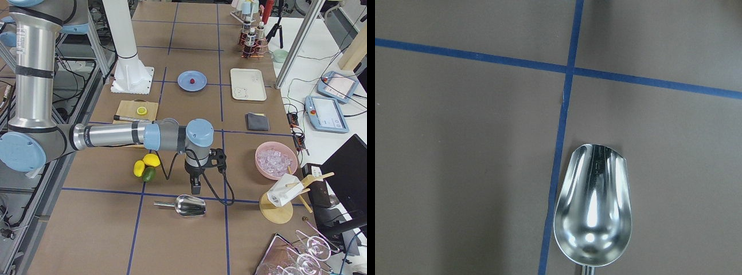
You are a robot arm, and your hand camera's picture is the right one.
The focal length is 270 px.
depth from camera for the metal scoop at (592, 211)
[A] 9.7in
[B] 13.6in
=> B
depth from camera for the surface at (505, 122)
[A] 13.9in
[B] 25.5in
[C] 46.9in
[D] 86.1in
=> A
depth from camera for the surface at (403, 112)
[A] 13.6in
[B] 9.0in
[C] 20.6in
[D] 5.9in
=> A
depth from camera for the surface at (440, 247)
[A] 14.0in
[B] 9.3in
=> A
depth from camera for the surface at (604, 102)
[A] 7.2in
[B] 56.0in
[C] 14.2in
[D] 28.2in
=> C
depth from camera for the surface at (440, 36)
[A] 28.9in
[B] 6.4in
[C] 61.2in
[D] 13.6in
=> D
